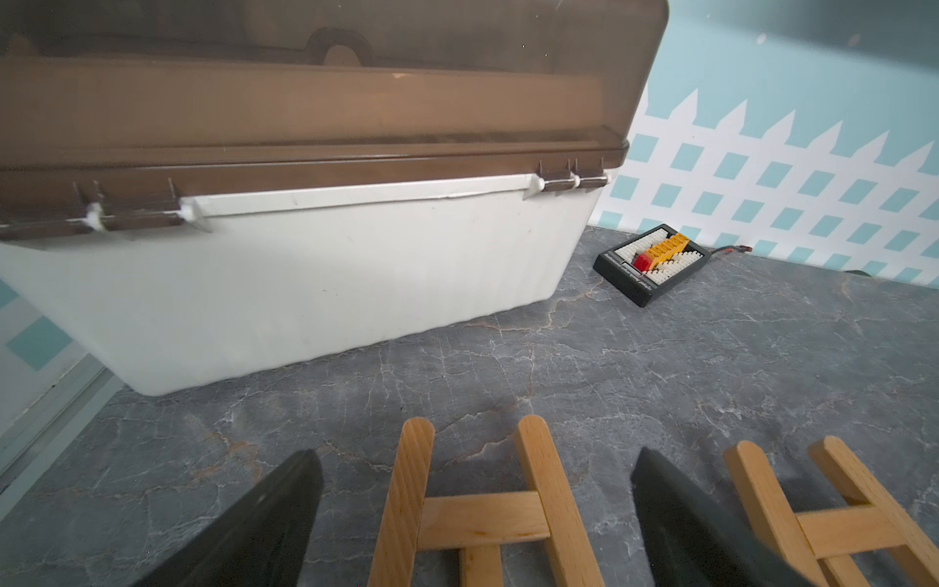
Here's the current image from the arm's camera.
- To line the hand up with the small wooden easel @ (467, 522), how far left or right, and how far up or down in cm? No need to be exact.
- Translate 0cm left and 8cm down.
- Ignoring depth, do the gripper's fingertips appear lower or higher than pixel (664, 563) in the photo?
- The gripper's fingertips are higher in the photo.
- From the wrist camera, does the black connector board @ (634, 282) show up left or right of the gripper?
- Should be right.
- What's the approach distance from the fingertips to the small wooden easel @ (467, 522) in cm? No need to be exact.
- The small wooden easel @ (467, 522) is 3cm ahead.
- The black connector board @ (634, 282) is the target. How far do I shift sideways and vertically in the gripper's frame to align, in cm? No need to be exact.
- It's 16cm right and 6cm down.
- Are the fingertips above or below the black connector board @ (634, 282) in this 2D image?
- In the 2D image, the fingertips are below the black connector board @ (634, 282).
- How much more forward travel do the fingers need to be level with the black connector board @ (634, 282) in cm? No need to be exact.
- The black connector board @ (634, 282) is 23cm ahead.
